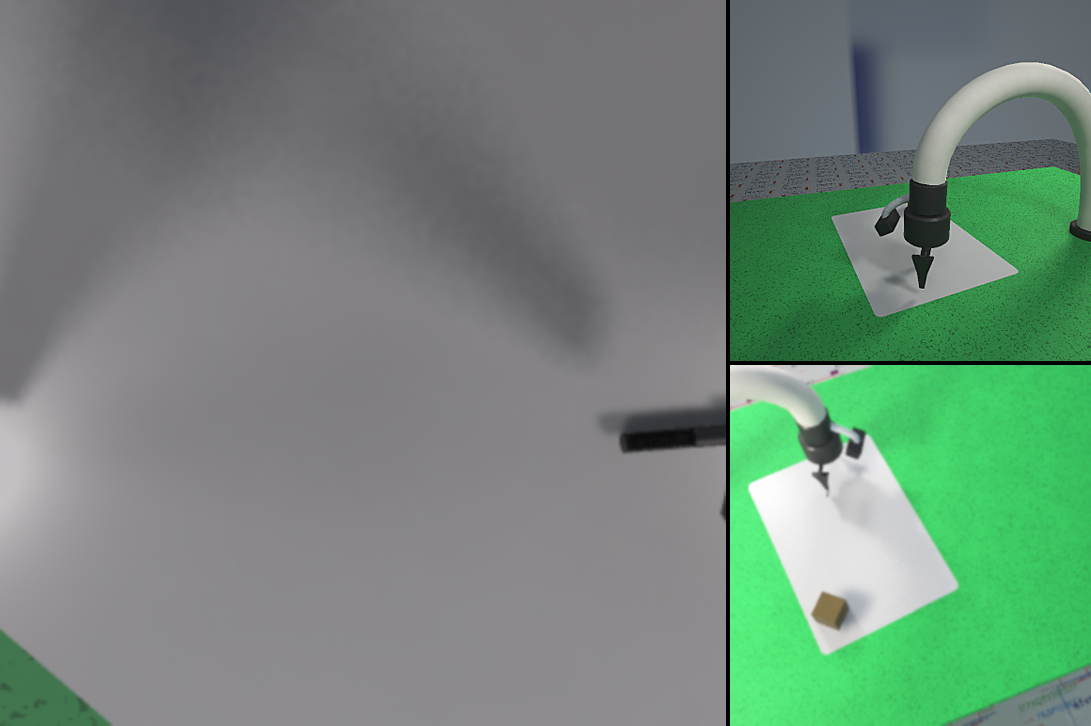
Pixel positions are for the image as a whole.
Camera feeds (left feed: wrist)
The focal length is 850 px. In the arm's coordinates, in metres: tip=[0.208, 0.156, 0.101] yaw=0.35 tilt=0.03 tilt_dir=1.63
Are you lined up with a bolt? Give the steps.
Bolt: pixel (698, 436)
Spot straight below the gripper: (323, 430)
Gap right in the picture: about 0.053 m
Gap up in the picture: about -0.001 m
Picture right, in the arm's axes = (cos(yaw), sin(yaw)) = (cos(0.35), sin(0.35)) = (0.939, 0.343)
Picture up, in the arm's axes = (-sin(yaw), cos(yaw)) = (-0.343, 0.939)
Move = gap right * picture right + gap up * picture up = 0.053 * (0.939, 0.343) + (-0.001) * (-0.343, 0.939) = (0.050, 0.017) m
Target = tip + move = (0.208, 0.156) + (0.050, 0.017) = (0.258, 0.173) m
Distance to move = sqrt(0.050^2 + 0.017^2) = 0.053 m
Lined up (within 0.02 m)? 0.053 >= 0.02, so no
